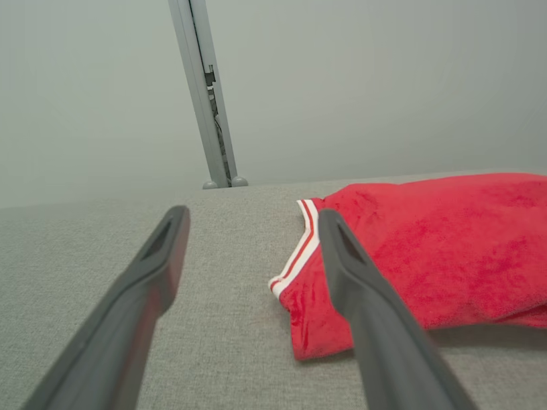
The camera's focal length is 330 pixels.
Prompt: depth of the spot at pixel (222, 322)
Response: 24.7 cm.

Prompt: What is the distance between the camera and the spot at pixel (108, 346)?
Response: 6.1 cm.

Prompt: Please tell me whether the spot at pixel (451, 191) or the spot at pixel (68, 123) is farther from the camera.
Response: The spot at pixel (68, 123).

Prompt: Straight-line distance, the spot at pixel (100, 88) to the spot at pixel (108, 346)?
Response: 79.5 cm.

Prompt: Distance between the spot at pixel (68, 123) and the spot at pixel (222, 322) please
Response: 74.6 cm.

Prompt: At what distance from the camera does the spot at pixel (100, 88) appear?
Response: 71.1 cm.

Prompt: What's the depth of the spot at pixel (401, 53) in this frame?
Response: 63.0 cm.

